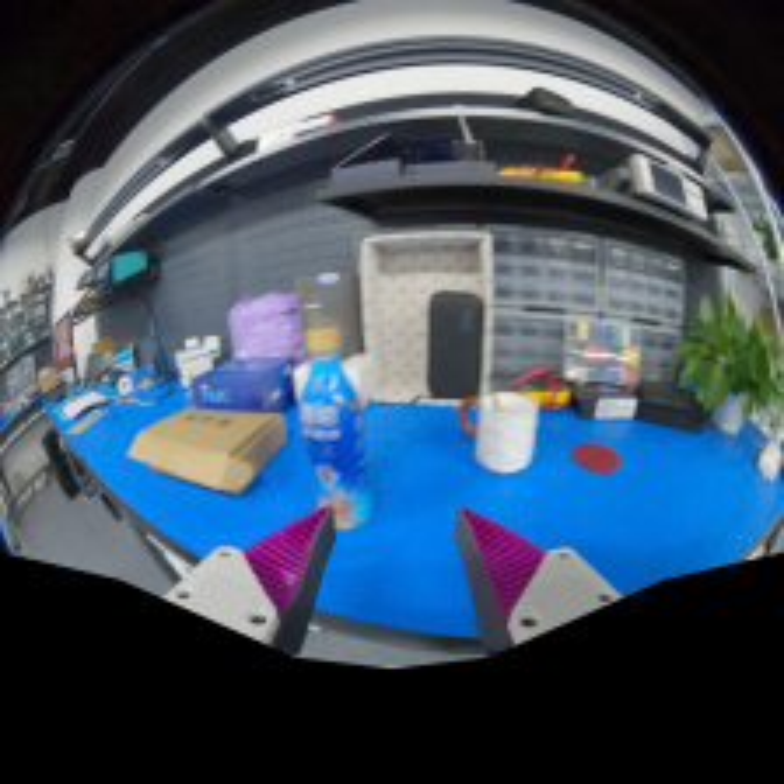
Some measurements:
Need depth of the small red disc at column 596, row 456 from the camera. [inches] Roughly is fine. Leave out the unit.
14
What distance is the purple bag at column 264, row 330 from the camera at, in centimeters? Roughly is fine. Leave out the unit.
71
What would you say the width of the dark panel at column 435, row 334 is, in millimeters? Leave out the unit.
99
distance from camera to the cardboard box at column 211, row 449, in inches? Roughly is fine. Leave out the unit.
13
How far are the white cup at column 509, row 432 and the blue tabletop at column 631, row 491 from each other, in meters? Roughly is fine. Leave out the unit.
0.19
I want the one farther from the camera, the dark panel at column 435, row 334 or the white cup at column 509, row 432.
dark panel
